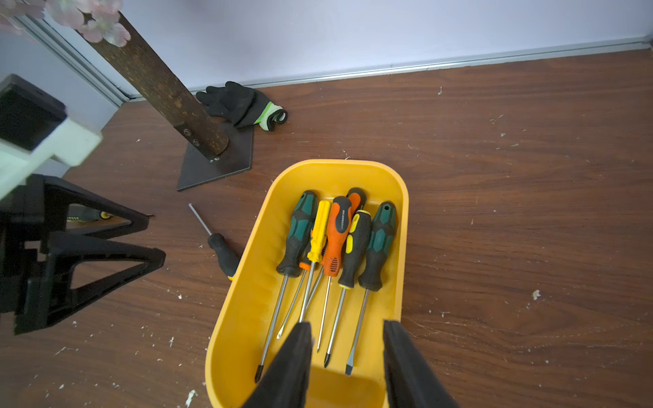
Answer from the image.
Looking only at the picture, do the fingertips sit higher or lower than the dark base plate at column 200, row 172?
lower
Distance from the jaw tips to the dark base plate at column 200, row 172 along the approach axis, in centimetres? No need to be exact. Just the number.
35
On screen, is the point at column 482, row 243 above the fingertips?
yes
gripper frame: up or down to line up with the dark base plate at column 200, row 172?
down
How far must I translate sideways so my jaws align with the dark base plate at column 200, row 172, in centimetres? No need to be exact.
left 26
